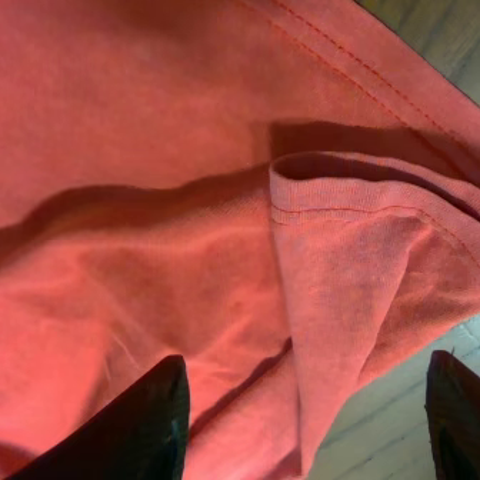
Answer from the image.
<question>Within 38 mm, is the end effector aimed at the fabric at 176,170?
a: No b: Yes</question>
<answer>a</answer>
<question>From the fingertips, how far forward (along the gripper axis) is the fabric at 176,170?
a: 79 mm b: 52 mm c: 23 mm d: 35 mm</question>
<answer>a</answer>
